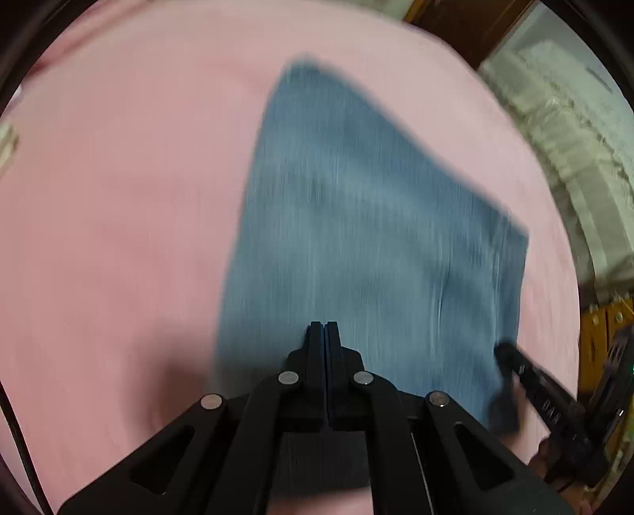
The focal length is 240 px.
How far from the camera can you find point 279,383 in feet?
0.25

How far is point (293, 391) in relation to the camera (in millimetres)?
75

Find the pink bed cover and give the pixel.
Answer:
[119,198]
